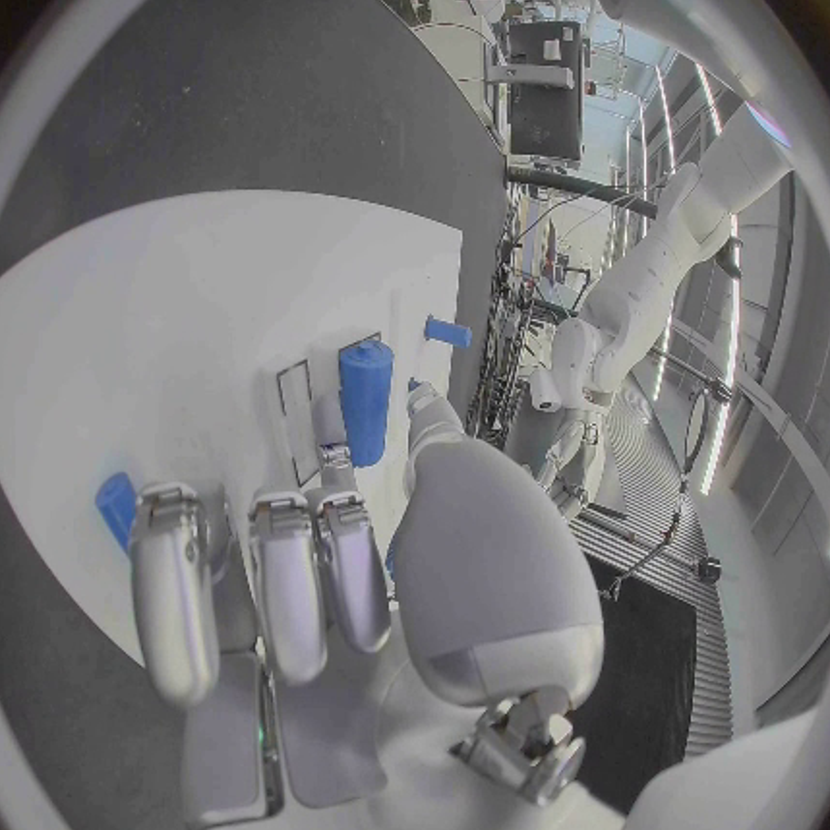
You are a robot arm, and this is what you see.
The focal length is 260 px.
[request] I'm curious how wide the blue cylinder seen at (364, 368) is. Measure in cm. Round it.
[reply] 3 centimeters
